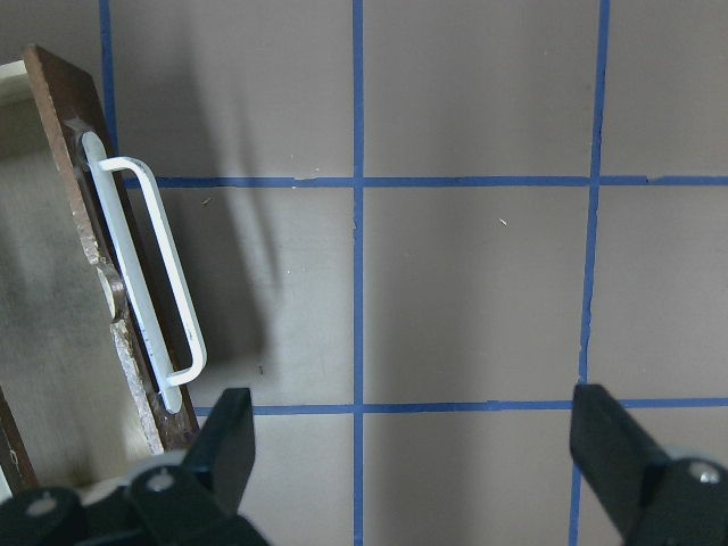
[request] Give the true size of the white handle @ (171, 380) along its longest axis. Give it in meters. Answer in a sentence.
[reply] At full length, the white handle @ (171, 380) measures close to 0.16 m.
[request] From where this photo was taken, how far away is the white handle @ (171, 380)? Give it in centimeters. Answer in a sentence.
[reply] The white handle @ (171, 380) lies at roughly 38 cm from the camera.
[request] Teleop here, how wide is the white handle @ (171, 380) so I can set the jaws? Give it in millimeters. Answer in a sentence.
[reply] The white handle @ (171, 380) measures 37 mm across.
